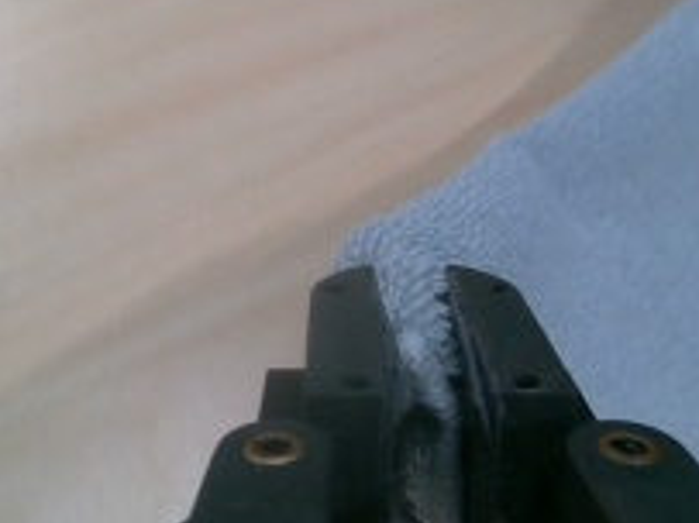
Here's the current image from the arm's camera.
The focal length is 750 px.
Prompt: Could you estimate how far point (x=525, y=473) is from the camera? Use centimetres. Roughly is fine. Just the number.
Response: 8

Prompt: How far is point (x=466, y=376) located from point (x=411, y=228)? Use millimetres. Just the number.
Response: 73

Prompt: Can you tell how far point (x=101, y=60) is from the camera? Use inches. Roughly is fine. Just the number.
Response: 8

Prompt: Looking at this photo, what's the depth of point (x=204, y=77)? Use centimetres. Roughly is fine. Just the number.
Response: 23

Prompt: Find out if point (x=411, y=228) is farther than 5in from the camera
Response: yes

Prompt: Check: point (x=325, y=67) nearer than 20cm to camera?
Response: no

